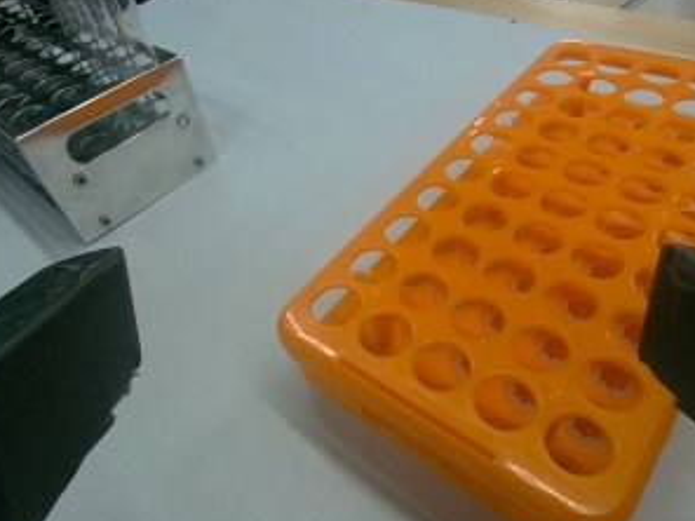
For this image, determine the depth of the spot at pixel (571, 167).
The depth is 219 mm.
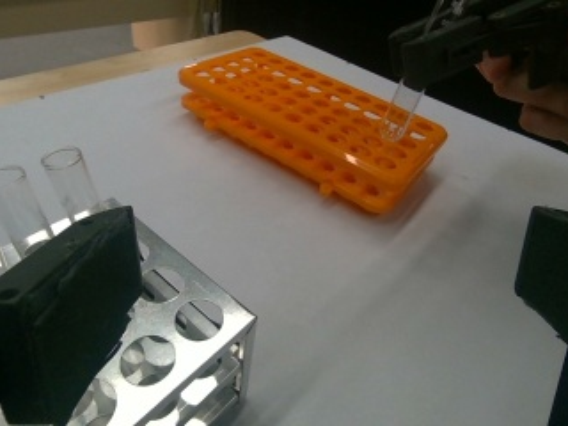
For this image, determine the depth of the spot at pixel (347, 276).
The depth is 276 mm.
